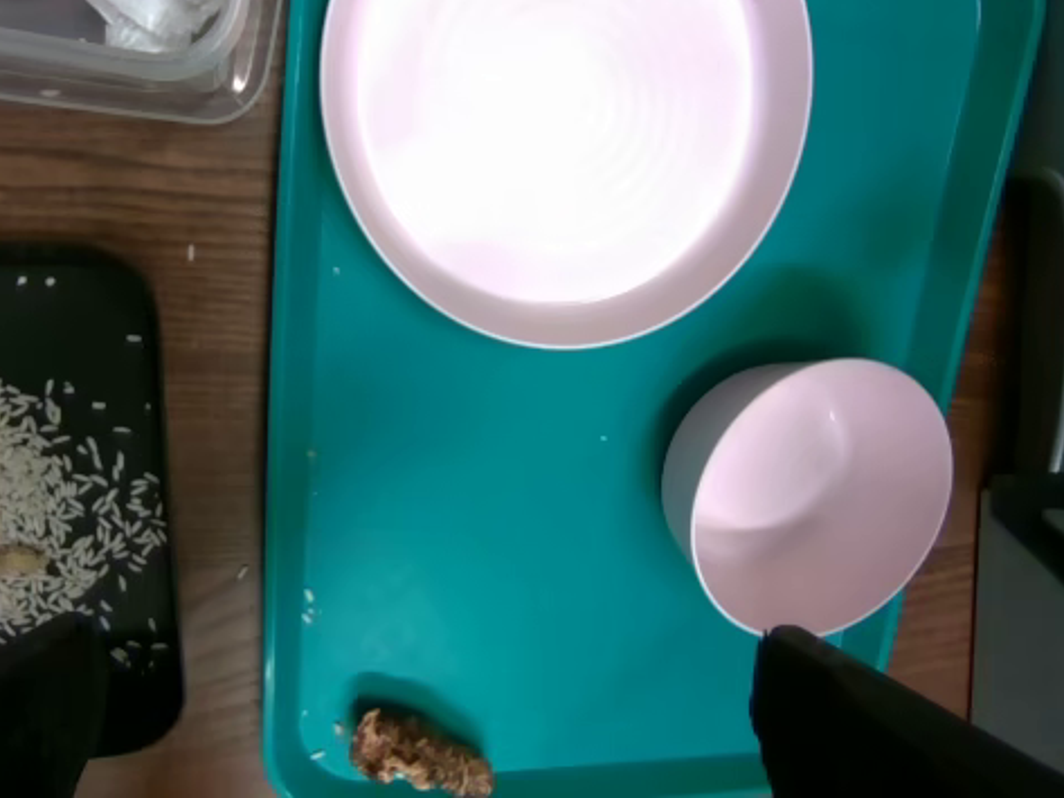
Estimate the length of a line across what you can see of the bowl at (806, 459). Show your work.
Physical size ~ 11.9 cm
Opposite edges: (664, 497), (948, 497)
Size in pixels = 948 - 664 = 284 px
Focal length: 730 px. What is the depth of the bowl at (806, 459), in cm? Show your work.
Distance = focal length * physical size / size in pixels = 730 * 11.9 / 284 = 30.6 cm
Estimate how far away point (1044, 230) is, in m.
0.318
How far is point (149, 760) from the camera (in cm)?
31.1
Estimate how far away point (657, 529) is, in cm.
33.2
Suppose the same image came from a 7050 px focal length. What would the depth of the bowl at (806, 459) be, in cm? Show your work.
Distance = focal length * physical size / size in pixels = 7050 * 11.9 / 284 = 295.4 cm
